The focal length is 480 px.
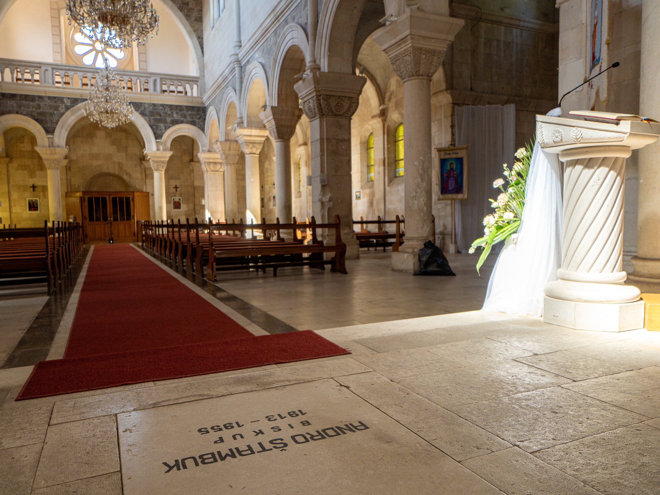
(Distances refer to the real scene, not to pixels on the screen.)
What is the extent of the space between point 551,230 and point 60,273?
7.13 meters

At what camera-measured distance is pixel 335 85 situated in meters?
9.00

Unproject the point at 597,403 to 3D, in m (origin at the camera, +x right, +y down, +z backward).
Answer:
(1.10, 0.64, -1.97)

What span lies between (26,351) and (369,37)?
11.2m

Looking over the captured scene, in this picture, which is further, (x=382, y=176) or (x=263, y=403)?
(x=382, y=176)

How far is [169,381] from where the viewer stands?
244 cm

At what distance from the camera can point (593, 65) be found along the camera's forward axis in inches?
177

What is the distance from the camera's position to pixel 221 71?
53.6 ft

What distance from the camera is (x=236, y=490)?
4.68 ft

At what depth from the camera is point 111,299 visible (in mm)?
5594

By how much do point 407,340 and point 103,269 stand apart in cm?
763

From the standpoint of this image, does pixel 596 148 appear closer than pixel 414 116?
Yes

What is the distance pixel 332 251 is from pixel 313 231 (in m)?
1.00

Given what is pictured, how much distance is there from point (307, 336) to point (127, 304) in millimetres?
2827

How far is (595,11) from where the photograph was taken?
4407 mm

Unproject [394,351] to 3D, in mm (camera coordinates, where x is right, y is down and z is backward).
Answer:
(378, 608, -2819)

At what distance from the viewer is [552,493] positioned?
137 centimetres

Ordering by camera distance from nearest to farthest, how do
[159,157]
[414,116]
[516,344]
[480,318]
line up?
[516,344] < [480,318] < [414,116] < [159,157]

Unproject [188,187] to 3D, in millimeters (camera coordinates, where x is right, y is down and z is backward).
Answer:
(-6476, -2756, -22144)

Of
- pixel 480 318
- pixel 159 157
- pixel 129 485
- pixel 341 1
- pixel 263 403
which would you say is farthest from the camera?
pixel 159 157

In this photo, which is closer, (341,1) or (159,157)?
(341,1)

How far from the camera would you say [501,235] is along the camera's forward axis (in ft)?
14.3

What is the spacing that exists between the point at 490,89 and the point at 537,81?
1527 mm
